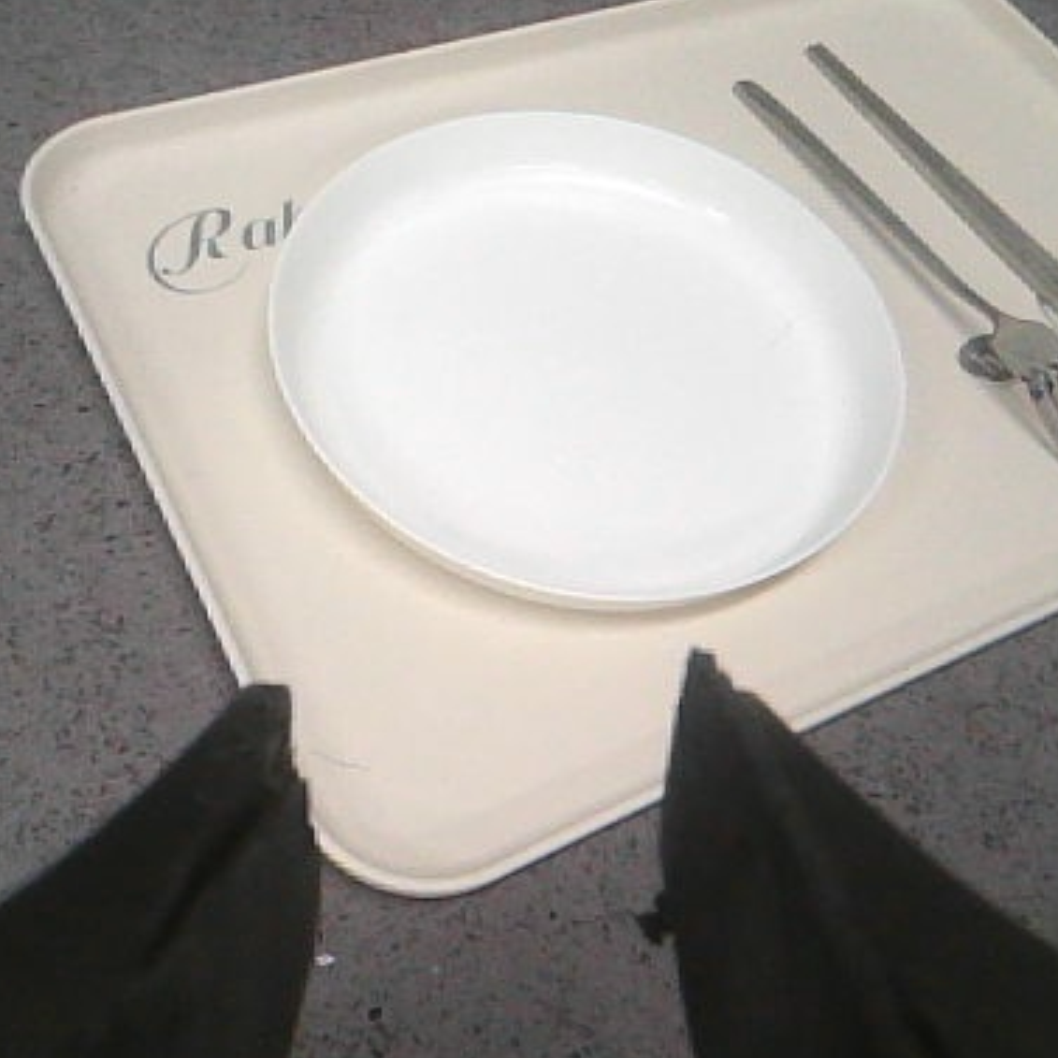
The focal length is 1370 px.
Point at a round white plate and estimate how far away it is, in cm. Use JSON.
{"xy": [582, 355], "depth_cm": 40.5}
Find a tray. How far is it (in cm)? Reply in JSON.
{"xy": [478, 725], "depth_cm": 33.5}
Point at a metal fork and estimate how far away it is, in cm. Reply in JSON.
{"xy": [1031, 355], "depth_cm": 42.7}
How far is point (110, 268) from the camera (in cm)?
40.5
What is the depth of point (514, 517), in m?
0.37
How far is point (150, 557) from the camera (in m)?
0.35
